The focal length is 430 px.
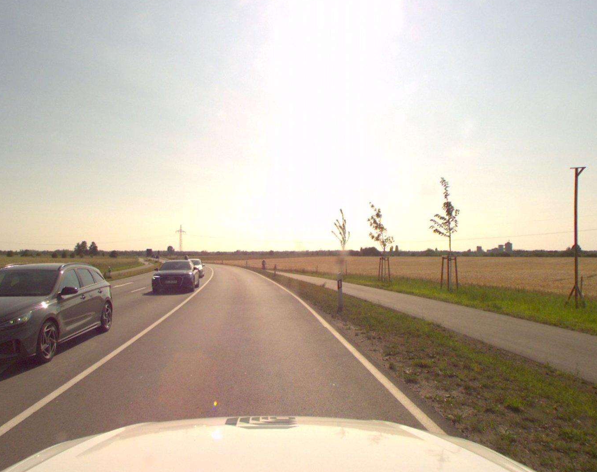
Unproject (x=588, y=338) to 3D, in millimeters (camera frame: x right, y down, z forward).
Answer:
(5862, 2092, 9422)

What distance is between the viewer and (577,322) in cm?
1147

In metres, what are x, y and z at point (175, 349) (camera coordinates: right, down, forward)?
(-2.07, 1.85, 6.89)

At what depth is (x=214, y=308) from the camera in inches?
488

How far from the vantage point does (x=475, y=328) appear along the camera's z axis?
1015cm

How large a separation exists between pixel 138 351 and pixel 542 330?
8866 mm

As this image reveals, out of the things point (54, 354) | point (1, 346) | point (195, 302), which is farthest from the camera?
point (195, 302)

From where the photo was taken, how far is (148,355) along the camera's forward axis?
21.2ft

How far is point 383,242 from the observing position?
32.7 meters

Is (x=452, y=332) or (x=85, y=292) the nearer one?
(x=85, y=292)

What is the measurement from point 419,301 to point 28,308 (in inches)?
541

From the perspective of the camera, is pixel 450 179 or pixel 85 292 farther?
pixel 450 179

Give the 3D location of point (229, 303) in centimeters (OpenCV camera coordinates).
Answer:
(-231, 216, 1352)

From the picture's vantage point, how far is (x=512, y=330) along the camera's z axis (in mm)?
10113

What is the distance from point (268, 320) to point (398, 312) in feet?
14.2

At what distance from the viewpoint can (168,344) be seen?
7218mm

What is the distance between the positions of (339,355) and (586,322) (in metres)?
8.19

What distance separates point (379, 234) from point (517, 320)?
20.2 meters

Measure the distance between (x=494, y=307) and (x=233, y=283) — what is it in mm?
14067

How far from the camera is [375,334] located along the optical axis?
8431 millimetres

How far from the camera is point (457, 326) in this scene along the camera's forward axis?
1036cm

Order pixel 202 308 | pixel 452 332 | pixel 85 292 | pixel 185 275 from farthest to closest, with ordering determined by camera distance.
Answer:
pixel 185 275
pixel 202 308
pixel 452 332
pixel 85 292

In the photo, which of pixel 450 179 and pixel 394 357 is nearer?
pixel 394 357
